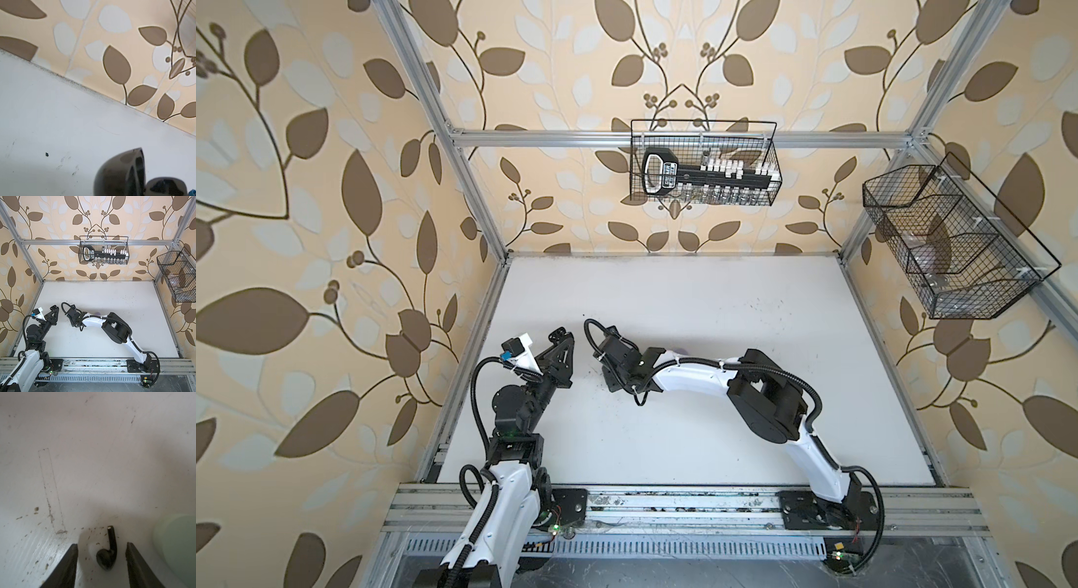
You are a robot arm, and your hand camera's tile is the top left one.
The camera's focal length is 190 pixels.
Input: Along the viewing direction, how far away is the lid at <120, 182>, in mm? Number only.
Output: 75
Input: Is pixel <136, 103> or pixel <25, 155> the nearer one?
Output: pixel <25, 155>
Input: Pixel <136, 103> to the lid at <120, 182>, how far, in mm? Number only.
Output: 582
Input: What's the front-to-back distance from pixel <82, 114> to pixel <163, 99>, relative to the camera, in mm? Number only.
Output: 160
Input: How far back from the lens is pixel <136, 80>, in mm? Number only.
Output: 603
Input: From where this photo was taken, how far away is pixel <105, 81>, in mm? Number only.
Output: 606
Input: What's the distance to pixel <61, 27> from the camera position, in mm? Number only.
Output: 536
